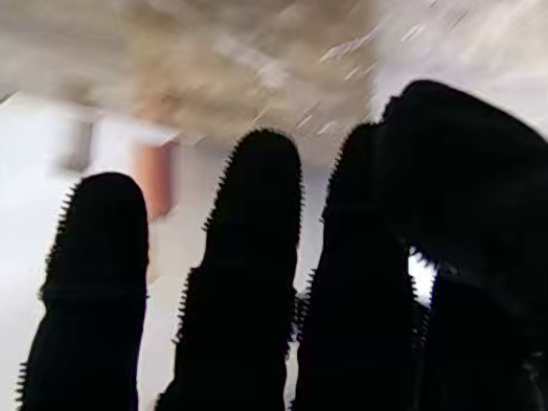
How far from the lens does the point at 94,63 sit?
42.1cm

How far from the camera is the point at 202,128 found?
632mm

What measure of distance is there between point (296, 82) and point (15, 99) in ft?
0.96

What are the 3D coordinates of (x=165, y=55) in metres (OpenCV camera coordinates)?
(-0.071, -0.100, 0.392)

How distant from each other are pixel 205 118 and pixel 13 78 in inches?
6.86

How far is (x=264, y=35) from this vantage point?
337mm

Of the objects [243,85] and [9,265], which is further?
[9,265]

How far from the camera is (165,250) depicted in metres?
0.76

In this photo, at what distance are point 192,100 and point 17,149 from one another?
0.745 ft

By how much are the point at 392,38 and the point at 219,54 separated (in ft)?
0.39

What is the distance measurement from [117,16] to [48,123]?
1.153 feet

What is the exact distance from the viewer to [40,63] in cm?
43.2

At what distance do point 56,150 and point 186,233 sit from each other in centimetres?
20.4

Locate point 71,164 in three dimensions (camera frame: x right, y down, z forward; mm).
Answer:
(-224, -46, 665)

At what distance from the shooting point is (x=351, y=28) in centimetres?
31.9

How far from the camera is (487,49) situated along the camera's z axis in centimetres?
33.4

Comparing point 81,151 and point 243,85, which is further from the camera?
point 81,151

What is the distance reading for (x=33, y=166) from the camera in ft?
2.07

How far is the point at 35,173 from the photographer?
2.077ft

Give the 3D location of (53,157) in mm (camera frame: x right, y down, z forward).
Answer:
(-238, -53, 650)
